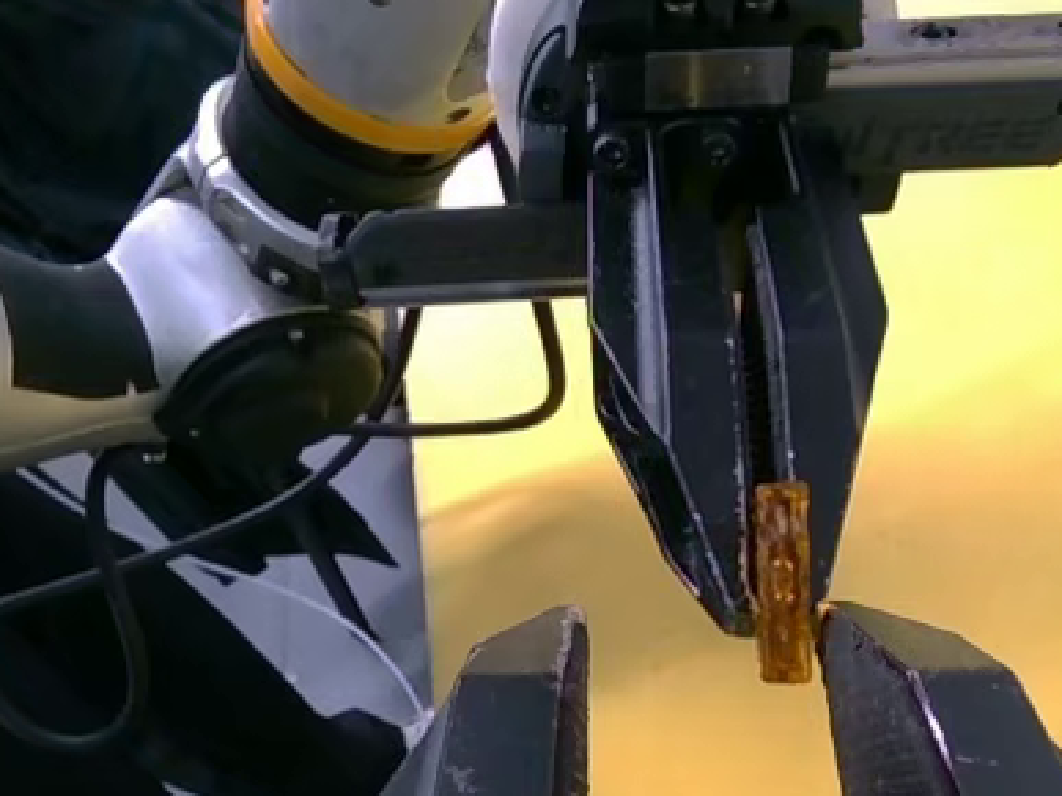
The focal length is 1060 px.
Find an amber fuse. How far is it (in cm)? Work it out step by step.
Location: (786, 586)
Opposite edges: (780, 481), (788, 681)
Size in pixels = √((788 − 780)² + (681 − 481)²) = 200 px
Physical size ≈ 2.0 cm
Depth = focal length × physical size ÷ size in pixels = 1060 × 2.0 ÷ 200 = 10.6 cm
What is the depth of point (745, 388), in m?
0.126
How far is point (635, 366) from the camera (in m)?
0.125
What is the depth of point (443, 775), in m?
0.068
